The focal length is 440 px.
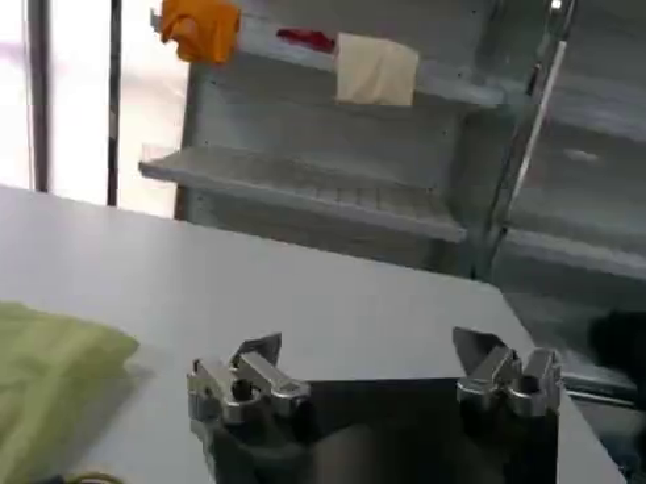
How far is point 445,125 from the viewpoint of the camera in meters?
1.449

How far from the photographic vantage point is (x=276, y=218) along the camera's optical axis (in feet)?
5.218

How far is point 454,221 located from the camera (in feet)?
4.084

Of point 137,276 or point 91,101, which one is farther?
point 91,101

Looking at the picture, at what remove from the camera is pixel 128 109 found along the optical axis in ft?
5.867

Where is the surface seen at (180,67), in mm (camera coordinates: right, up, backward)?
(-528, 652, -1688)

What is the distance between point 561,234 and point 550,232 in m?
0.046

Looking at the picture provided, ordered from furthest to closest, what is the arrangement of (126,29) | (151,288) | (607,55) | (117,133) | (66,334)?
(126,29)
(607,55)
(117,133)
(151,288)
(66,334)

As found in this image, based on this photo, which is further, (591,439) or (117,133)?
(117,133)

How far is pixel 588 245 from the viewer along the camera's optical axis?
50.62 inches

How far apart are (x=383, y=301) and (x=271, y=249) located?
18.8cm

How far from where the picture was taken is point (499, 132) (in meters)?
1.124

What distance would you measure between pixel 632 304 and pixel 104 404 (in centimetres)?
179.2

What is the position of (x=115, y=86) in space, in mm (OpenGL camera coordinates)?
(-476, 358, -1048)

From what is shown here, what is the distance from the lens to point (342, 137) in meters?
1.501

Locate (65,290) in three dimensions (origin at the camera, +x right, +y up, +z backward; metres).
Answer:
(-0.248, -0.047, -0.439)

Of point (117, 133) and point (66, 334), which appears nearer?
point (66, 334)

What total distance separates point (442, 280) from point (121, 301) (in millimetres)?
422

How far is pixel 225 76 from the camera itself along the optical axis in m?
1.482

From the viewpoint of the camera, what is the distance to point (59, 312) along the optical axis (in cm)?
40.5

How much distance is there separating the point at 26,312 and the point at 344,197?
0.946m

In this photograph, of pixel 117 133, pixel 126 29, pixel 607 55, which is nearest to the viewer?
pixel 117 133

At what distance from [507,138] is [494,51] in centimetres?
44.9
